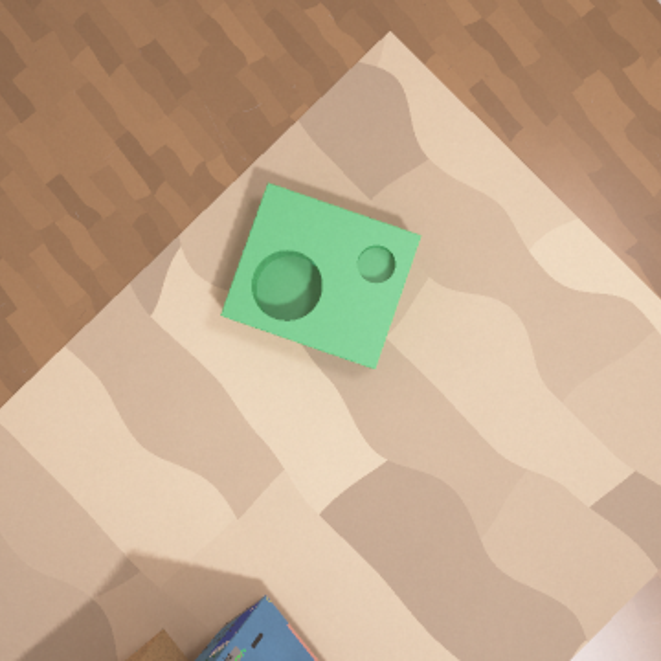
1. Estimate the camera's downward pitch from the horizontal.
Around 87 deg.
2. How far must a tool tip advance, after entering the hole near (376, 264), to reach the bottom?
Around 0.8 centimetres.
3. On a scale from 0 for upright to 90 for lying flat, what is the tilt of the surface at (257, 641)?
Around 21 deg.
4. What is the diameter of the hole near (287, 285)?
Around 3.3 centimetres.
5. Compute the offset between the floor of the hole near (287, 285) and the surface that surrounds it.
Around 1.9 centimetres.
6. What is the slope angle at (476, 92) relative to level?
Around 0 deg.
